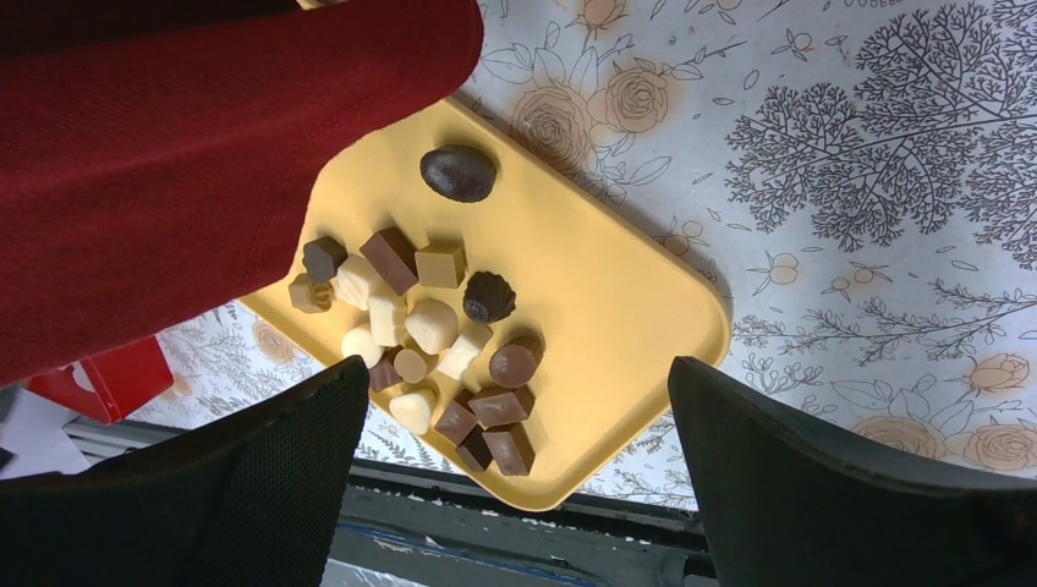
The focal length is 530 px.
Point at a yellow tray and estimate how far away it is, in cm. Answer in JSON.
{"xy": [620, 308], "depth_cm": 26.8}
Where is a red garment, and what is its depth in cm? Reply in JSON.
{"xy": [174, 129], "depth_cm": 10.5}
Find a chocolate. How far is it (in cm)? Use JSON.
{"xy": [487, 292], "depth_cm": 28.5}
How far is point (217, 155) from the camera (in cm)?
13.2
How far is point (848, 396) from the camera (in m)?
0.25
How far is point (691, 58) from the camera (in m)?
0.20
